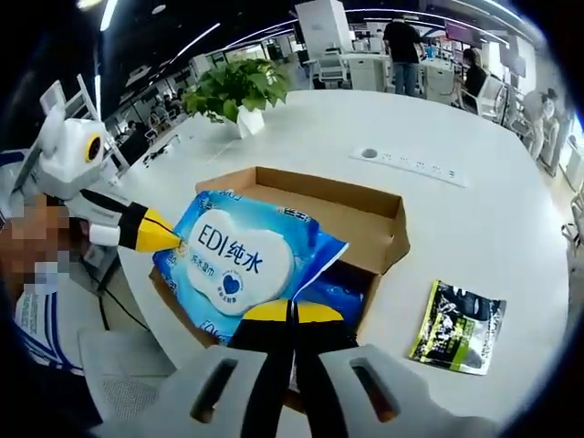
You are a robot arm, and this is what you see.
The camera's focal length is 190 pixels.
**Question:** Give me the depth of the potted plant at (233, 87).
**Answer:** Around 47.8 cm.

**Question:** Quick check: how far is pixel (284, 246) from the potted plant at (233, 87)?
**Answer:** Around 57.2 cm.

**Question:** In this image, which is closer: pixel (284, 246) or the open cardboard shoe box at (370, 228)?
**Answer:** Pixel (284, 246).

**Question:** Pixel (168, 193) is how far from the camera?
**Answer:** Around 56.6 cm.

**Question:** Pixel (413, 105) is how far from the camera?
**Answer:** Around 58.5 cm.

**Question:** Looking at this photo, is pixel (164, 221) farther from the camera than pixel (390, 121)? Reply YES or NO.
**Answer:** NO.

